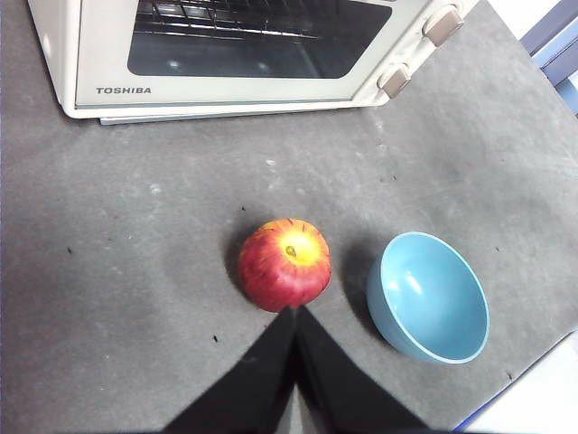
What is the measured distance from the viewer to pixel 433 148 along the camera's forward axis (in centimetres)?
58.3

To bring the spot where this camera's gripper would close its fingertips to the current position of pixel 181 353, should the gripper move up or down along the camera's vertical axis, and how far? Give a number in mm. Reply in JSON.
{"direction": "down", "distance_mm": 71}

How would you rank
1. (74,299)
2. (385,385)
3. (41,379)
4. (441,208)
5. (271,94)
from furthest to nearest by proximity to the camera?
(441,208), (271,94), (385,385), (74,299), (41,379)

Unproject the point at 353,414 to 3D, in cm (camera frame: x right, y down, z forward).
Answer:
(0.9, 3.2, 6.8)

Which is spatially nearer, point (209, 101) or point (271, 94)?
point (209, 101)

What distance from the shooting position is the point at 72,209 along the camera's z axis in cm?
31.9

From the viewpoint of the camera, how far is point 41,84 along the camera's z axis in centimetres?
35.8

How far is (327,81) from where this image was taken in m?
0.430

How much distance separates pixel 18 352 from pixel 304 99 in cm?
33.6

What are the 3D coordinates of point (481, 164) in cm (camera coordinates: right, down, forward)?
(28.0, -8.1, 62.1)

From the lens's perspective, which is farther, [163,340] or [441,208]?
[441,208]

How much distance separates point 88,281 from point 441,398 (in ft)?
1.071

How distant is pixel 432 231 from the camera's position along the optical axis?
0.499 m

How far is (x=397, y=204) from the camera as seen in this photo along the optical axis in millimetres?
492

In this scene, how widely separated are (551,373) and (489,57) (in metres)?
0.626

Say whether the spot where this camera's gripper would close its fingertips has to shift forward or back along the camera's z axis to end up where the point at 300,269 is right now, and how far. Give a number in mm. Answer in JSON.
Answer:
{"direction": "forward", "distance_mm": 185}

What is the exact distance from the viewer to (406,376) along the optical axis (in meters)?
0.384

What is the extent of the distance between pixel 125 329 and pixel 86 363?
3.2cm

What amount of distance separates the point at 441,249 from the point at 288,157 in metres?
0.185

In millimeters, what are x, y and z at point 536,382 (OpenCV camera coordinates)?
(265, 181, 454)

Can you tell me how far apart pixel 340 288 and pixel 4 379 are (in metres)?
0.268

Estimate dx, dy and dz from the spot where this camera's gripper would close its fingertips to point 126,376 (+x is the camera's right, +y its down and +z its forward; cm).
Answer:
(-11.7, 7.9, 15.9)

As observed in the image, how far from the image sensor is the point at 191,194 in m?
0.372

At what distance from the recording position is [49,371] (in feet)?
0.866

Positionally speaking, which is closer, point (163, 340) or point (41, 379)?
point (41, 379)

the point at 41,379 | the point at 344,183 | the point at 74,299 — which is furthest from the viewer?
the point at 344,183

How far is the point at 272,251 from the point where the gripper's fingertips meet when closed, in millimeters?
182
